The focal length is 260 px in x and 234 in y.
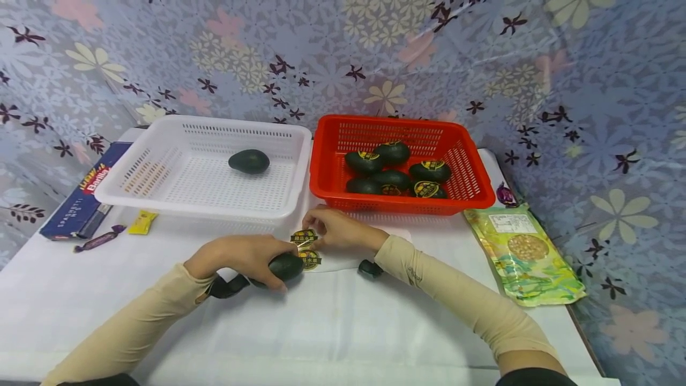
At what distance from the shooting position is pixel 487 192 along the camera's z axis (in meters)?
0.48

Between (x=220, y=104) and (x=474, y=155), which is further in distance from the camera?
(x=220, y=104)

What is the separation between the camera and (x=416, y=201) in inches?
18.31

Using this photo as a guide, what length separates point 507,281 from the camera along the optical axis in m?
0.46

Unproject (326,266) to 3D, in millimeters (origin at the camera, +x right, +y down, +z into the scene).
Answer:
(-17, 153, 484)

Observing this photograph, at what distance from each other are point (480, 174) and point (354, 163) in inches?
10.30

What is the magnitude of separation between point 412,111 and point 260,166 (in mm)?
391

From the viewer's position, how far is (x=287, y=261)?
1.375 ft

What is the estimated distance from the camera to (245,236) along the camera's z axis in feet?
1.22

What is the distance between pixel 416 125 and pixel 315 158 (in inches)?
11.21

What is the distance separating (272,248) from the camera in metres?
0.39

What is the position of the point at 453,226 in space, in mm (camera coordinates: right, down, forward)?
(255, 82, 556)

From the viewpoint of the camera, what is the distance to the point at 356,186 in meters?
0.55

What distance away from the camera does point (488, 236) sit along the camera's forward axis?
521 millimetres

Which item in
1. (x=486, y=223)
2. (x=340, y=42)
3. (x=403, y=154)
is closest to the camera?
(x=340, y=42)

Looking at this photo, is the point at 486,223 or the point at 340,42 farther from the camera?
the point at 486,223

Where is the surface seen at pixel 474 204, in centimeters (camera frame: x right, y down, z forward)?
(25.8, 2.5, 48.1)

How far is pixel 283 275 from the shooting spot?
1.334ft

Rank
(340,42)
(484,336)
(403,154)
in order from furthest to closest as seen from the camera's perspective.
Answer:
(403,154) → (340,42) → (484,336)

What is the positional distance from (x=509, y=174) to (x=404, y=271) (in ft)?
1.55

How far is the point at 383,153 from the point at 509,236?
1.056ft

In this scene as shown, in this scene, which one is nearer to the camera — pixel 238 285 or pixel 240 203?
pixel 238 285

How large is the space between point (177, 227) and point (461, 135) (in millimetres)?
656
